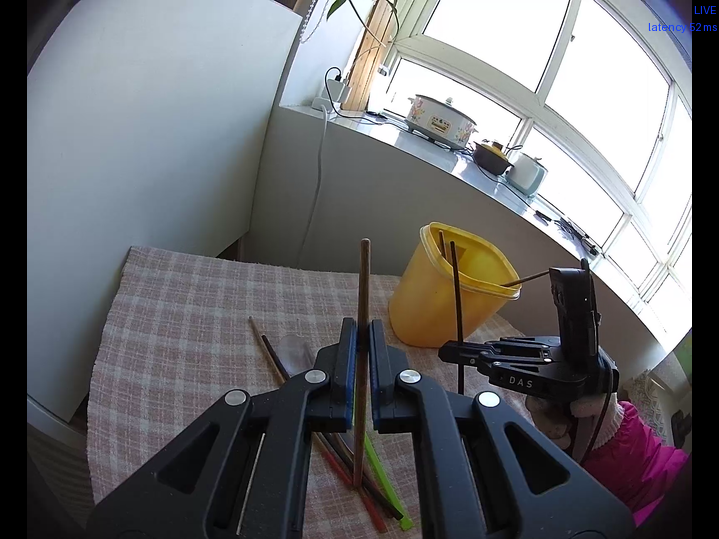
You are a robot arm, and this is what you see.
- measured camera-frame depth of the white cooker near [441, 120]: 29.5 inches
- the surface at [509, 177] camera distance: 34.8 inches
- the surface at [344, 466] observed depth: 7.2 inches
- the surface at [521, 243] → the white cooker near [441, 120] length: 21.4 inches
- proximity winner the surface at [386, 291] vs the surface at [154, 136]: the surface at [154, 136]
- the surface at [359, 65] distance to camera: 24.1 inches
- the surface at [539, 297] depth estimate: 19.2 inches
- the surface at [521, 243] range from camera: 17.4 inches
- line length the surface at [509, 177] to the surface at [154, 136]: 44.0 inches
